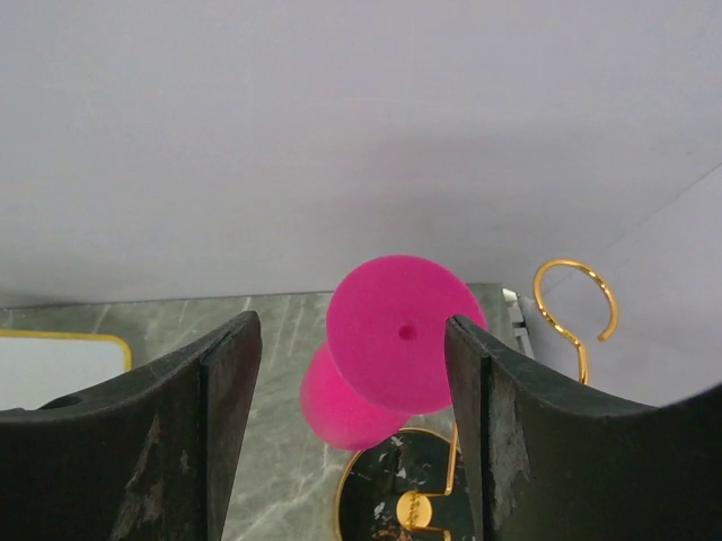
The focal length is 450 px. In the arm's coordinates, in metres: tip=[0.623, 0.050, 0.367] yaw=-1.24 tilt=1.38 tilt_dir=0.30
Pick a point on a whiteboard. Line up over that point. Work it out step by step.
Whiteboard: at (46, 366)
Going straight down, the gripper lands at: (342, 358)
Offset right in the picture ≈ -0.236 m
Offset up in the picture ≈ 0.047 m
Picture right, in the arm's axes = (cos(yaw), sin(yaw)) = (cos(-1.24), sin(-1.24)) = (0.325, -0.946)
Picture up, in the arm's axes = (-sin(yaw), cos(yaw)) = (0.946, 0.325)
Move = offset right * picture right + offset up * picture up = -0.236 * (0.325, -0.946) + 0.047 * (0.946, 0.325) = (-0.032, 0.239) m
New position = tip + move = (0.623, 0.050) + (-0.032, 0.239) = (0.591, 0.289) m
Length of the move = sqrt((-0.032)^2 + 0.239^2) = 0.241 m
Lined up to begin with (within 0.02 m)? 0.241 >= 0.02, so no
